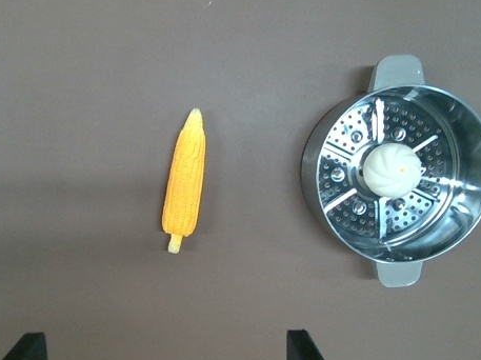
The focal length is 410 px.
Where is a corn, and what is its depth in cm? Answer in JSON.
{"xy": [186, 172], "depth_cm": 55.8}
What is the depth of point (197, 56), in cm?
57.7
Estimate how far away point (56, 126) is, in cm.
58.9
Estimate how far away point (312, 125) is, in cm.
58.8
